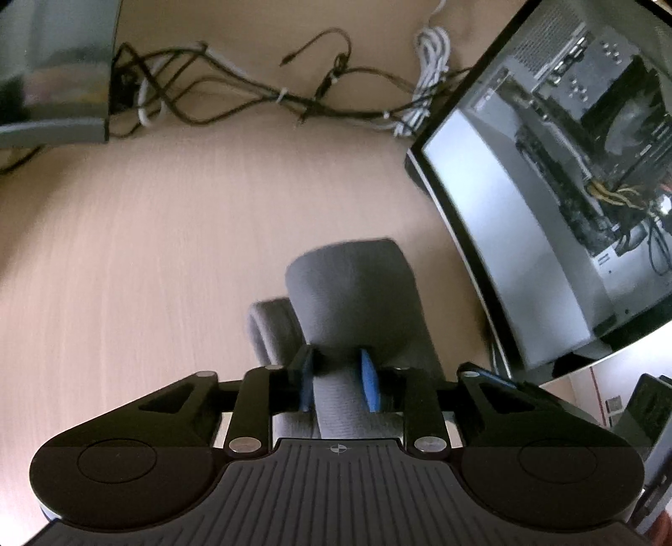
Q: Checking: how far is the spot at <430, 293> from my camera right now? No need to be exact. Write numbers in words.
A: thirty-two centimetres
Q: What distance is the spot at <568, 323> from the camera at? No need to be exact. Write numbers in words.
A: twenty-three centimetres
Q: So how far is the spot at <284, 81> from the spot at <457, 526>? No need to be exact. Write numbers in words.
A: forty-three centimetres
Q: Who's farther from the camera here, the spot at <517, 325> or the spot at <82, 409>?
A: the spot at <517, 325>
